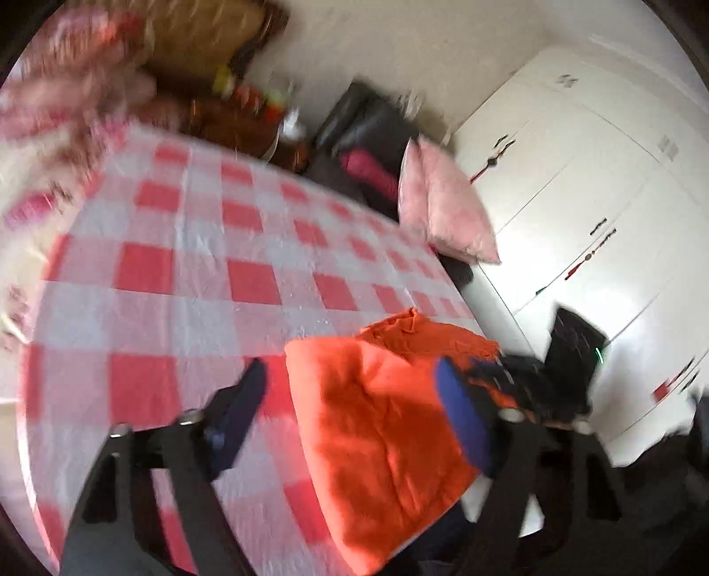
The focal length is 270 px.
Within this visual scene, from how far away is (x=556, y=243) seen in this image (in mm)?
1040

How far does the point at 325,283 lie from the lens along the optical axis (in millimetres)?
357

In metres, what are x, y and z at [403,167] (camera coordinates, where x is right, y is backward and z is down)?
(0.240, -1.196, -0.596)

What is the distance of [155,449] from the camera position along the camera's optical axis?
55 mm

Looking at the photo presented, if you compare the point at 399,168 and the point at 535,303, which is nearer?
the point at 535,303

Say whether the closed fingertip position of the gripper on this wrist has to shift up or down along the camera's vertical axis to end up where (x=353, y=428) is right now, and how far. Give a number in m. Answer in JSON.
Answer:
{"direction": "down", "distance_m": 0.076}

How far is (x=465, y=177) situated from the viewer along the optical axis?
4.001 feet

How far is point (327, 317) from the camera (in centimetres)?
31.9

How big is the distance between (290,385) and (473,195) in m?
1.30

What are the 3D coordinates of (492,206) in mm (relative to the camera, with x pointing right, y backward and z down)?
(789, -1343, -486)

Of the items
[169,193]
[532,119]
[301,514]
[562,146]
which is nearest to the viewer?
[301,514]

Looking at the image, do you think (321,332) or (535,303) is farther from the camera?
(535,303)

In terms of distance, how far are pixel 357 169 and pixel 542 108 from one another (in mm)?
1307

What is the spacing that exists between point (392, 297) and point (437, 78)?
163.3cm

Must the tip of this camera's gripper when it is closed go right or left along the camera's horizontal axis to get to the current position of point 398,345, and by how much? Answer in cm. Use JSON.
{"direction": "right", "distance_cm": 6.0}

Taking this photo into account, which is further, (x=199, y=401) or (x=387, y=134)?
(x=387, y=134)

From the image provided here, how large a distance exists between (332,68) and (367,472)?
1633 mm

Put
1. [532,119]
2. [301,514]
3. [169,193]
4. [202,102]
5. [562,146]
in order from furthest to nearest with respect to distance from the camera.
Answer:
[532,119]
[562,146]
[202,102]
[169,193]
[301,514]

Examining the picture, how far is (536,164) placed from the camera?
3.747 ft

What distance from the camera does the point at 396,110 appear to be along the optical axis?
1157 mm

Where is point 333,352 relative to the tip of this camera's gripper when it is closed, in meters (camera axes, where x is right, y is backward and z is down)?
(-0.016, -0.095, 0.015)

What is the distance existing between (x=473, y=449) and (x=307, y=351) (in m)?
0.16

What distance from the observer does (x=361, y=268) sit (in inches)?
17.54

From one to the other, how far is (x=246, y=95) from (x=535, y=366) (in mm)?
1384

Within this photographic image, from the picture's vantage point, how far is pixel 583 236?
93.1 centimetres

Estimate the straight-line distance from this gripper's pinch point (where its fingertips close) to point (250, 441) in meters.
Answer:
0.12

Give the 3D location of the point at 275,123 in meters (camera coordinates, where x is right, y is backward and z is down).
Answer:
(-0.355, -1.047, -0.776)
